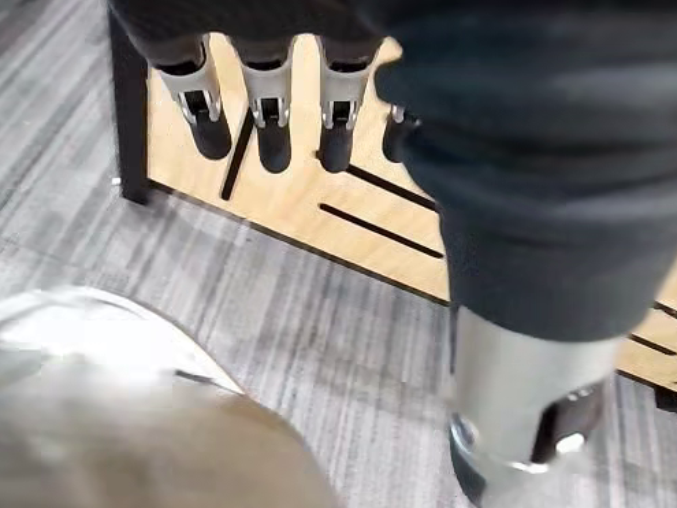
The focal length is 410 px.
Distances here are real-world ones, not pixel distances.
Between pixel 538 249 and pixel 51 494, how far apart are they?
0.446ft

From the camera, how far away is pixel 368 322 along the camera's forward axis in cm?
76.9

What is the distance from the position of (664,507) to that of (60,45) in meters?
1.52

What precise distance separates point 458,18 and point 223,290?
2.229 ft

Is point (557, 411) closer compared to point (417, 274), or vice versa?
point (557, 411)

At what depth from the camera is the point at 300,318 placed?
719 millimetres

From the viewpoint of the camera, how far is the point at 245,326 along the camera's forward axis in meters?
0.68

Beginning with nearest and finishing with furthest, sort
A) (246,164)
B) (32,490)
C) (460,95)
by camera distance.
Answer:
(460,95) → (32,490) → (246,164)

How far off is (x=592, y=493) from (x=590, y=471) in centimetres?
3.9

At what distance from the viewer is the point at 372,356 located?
74.1cm

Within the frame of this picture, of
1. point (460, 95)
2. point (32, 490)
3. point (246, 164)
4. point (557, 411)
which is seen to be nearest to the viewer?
point (460, 95)

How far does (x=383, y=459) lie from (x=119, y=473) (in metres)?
0.62

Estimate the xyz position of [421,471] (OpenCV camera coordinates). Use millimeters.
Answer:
(137, 360, 685)

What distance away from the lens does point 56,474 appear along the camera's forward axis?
114mm

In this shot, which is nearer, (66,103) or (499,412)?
(499,412)

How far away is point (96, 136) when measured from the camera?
73.0 centimetres

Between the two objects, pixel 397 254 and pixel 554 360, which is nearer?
pixel 554 360

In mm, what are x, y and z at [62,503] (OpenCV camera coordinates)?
(-75, 68, 107)

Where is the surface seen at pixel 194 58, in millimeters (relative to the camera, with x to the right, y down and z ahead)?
(-42, -57, 120)

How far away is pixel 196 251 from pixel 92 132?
0.29 m

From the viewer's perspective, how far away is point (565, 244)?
0.207 ft

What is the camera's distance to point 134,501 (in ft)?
0.38

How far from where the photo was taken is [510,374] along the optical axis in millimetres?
81
